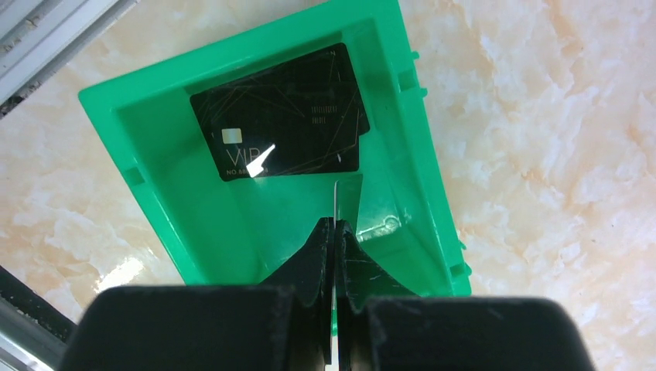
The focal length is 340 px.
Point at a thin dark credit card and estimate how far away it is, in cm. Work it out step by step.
Location: (283, 121)
Edges: (212, 153), (362, 102)
Size in pixels = sqrt((362 - 212)^2 + (153 - 102)^2) = 158 px
Actual size ≈ 9.2 cm
Depth = focal length * actual size / size in pixels = 340 * 9.2 / 158 = 19.8 cm
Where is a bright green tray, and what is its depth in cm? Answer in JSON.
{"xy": [233, 226], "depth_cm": 19.7}
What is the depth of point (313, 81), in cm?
18.7
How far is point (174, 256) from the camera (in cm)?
13.9
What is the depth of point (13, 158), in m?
0.197
